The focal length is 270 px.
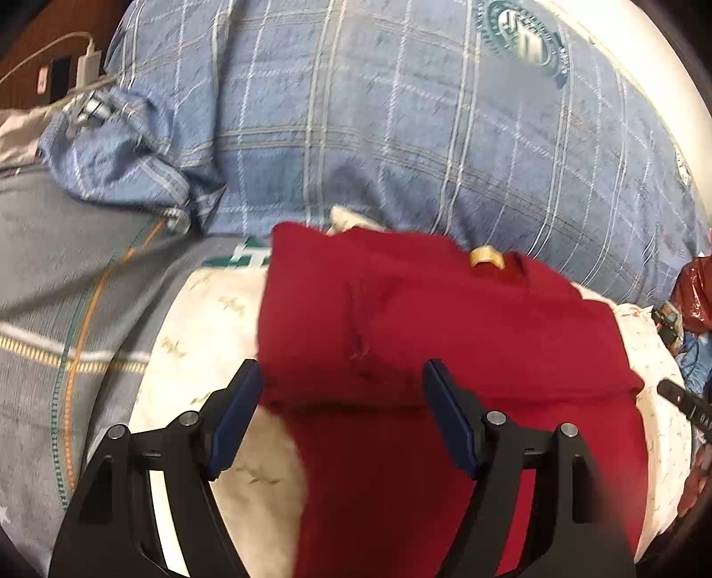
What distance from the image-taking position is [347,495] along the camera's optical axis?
0.101 metres

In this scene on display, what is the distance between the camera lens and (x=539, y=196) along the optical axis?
25.9 cm

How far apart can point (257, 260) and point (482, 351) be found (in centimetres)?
20.8

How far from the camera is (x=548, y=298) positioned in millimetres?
220

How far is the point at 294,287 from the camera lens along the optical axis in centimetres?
16.8

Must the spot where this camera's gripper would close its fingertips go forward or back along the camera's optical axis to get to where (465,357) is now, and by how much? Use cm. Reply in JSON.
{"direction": "forward", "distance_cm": 2.4}

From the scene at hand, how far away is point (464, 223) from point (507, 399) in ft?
0.667

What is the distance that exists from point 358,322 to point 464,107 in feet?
0.826

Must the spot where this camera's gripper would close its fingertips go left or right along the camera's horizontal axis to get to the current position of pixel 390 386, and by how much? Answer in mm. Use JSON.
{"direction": "right", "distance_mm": 25}

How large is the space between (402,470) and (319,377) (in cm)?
6.5

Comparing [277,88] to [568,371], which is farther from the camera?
[277,88]

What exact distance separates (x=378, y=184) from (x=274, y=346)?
0.632ft

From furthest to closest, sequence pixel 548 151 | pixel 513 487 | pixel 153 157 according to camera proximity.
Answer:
pixel 548 151
pixel 153 157
pixel 513 487

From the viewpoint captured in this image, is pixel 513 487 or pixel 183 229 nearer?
pixel 513 487

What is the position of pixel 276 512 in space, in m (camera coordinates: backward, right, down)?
(-0.098, -0.033, 0.109)

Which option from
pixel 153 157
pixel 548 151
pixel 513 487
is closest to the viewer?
pixel 513 487

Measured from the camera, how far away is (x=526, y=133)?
0.230m

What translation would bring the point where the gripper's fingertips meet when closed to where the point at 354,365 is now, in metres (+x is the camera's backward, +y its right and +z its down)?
(-0.009, 0.006, 0.005)

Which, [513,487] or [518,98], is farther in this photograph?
[518,98]

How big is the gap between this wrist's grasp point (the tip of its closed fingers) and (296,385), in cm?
2.6

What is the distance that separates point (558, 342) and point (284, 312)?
223mm

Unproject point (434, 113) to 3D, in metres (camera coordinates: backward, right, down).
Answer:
(-0.226, 0.094, -0.181)

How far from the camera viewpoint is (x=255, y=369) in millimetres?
101

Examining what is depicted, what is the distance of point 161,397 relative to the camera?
136mm

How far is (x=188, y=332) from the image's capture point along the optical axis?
0.173 meters

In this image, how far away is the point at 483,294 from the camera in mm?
201

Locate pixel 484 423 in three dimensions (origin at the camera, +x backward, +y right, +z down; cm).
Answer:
(-6.9, 4.4, 4.1)
